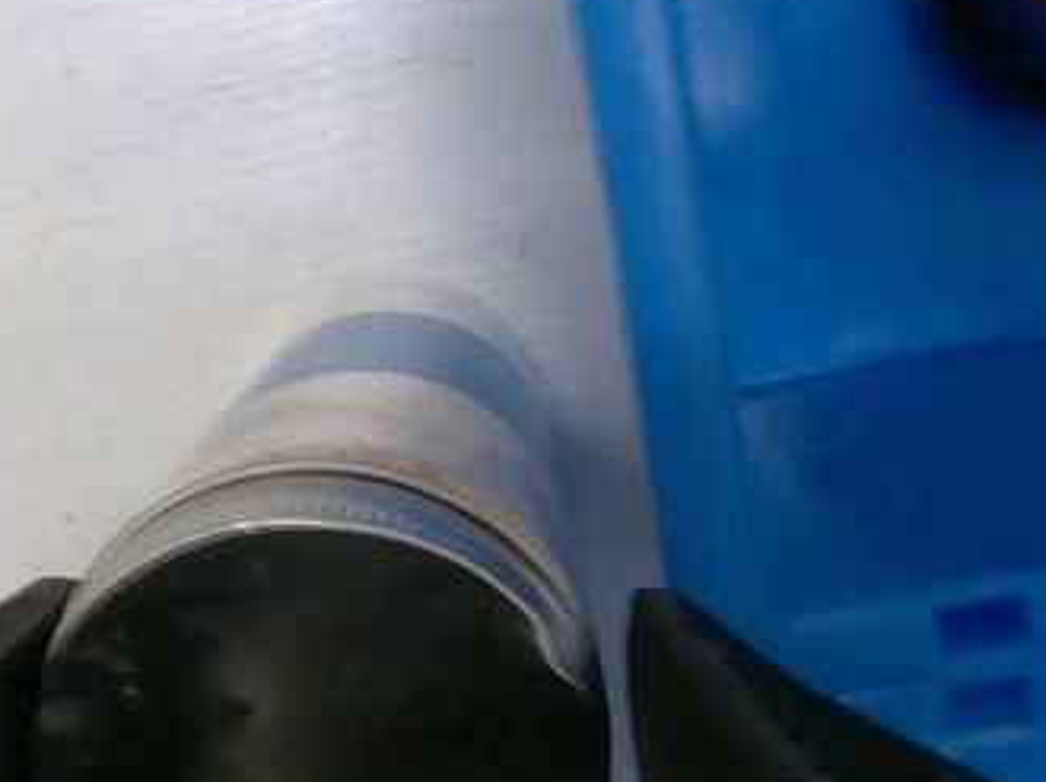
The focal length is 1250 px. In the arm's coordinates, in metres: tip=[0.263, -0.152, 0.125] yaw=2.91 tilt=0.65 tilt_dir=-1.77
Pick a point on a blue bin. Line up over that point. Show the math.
Blue bin: pixel (1041, 414)
Where the gripper would land: (353, 613)
Offset right in the picture ≈ 0.107 m
Offset up in the picture ≈ 0.013 m
Picture right, in the arm's axes = (cos(yaw), sin(yaw)) = (cos(2.91), sin(2.91)) = (-0.973, 0.230)
Picture up, in the arm's axes = (-sin(yaw), cos(yaw)) = (-0.230, -0.973)
Move = offset right · picture right + offset up · picture up = 0.107 · (-0.973, 0.230) + 0.013 · (-0.230, -0.973) = (-0.107, 0.012) m
Target = tip + move = (0.263, -0.152) + (-0.107, 0.012) = (0.156, -0.140) m
Length of the move = √((-0.107)² + 0.012²) = 0.108 m
Already lined up (within 0.02 m)? 0.108 ≥ 0.02, so no
